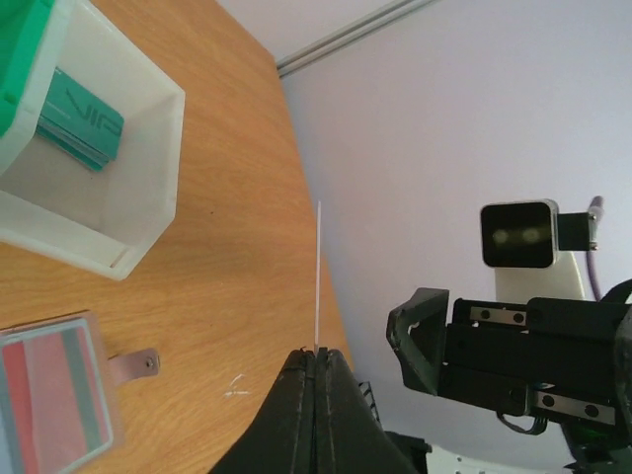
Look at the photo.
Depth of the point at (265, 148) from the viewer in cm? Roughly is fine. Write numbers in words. sixty-eight centimetres
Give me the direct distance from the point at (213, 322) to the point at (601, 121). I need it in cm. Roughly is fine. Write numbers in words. seventy-one centimetres
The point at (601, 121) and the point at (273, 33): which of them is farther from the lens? the point at (273, 33)
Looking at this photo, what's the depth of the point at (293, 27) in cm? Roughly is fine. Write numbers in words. eighty centimetres
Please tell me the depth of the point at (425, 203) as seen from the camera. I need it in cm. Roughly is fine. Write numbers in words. seventy-six centimetres
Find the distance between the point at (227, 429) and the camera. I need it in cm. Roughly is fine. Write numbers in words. forty centimetres
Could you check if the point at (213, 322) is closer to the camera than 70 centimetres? yep
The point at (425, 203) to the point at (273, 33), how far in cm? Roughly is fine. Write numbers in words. forty-seven centimetres
